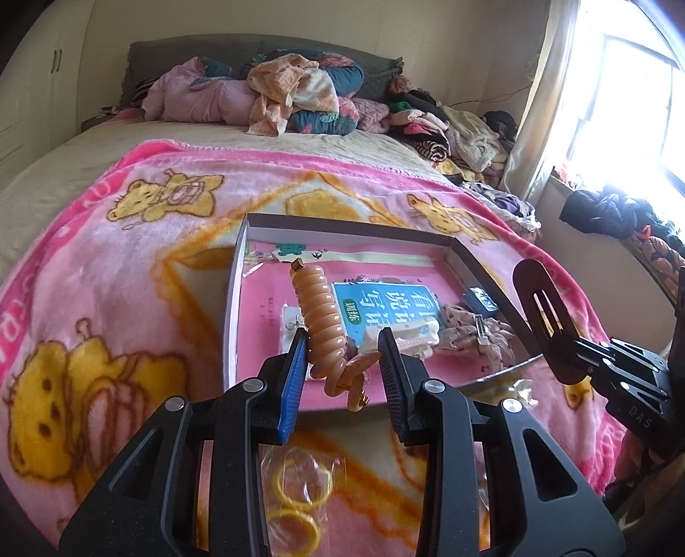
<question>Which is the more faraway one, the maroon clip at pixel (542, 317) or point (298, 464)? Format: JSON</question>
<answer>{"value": "maroon clip at pixel (542, 317)"}</answer>
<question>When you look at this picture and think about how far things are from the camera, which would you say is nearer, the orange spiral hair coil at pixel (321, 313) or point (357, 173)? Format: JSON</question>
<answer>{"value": "orange spiral hair coil at pixel (321, 313)"}</answer>
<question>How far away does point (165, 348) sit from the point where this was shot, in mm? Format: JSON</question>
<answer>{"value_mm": 171}</answer>
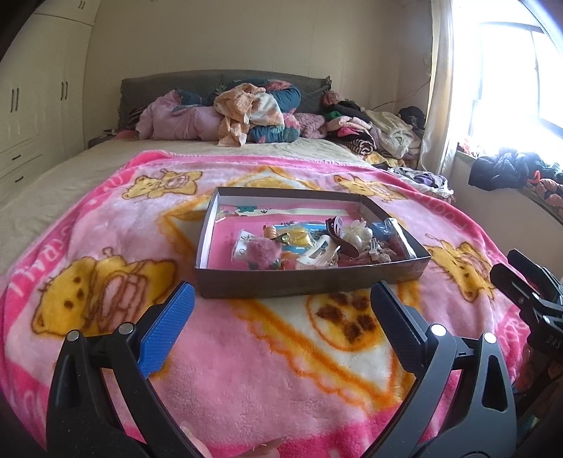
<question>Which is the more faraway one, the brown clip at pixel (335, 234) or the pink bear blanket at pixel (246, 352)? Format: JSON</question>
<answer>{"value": "brown clip"}</answer>
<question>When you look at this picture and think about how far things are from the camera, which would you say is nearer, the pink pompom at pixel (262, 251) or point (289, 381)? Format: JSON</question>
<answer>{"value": "point (289, 381)"}</answer>
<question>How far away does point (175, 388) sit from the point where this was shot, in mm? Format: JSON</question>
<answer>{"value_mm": 117}</answer>
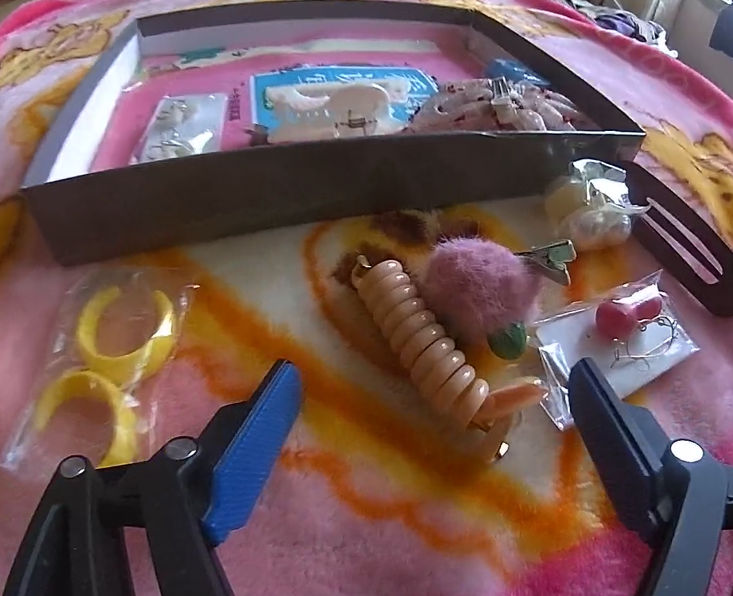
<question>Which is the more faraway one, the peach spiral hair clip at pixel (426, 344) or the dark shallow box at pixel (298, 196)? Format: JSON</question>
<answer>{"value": "dark shallow box"}</answer>
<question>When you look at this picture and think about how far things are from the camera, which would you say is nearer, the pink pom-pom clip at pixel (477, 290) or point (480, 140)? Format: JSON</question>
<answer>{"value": "pink pom-pom clip at pixel (477, 290)"}</answer>
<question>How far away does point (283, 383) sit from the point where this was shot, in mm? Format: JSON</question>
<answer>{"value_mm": 106}</answer>
